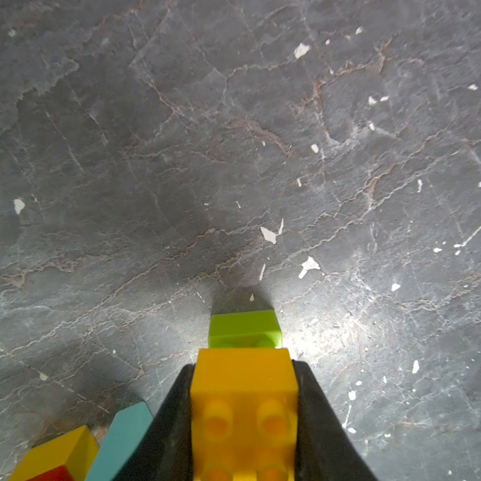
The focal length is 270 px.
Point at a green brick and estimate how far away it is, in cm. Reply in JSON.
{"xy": [241, 329], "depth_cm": 11.7}
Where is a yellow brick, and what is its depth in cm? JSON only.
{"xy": [244, 391], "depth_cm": 7.4}
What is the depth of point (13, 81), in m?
0.108
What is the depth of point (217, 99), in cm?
11.4
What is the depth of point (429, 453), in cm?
15.2
